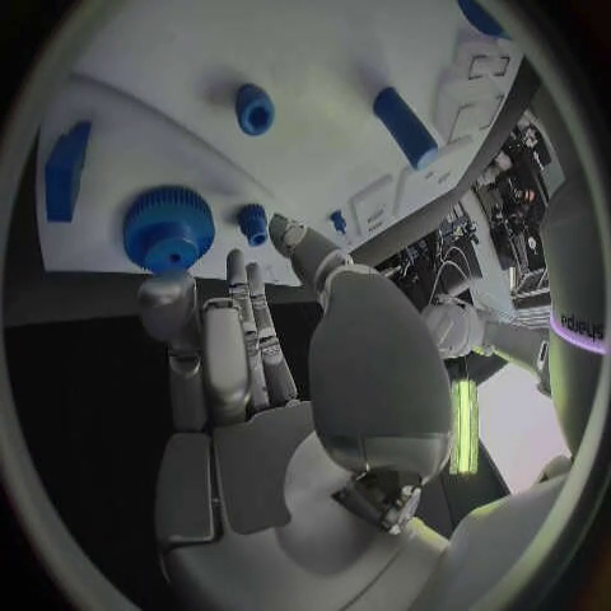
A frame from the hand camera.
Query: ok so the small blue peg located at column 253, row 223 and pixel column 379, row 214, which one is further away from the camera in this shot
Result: Pixel column 379, row 214
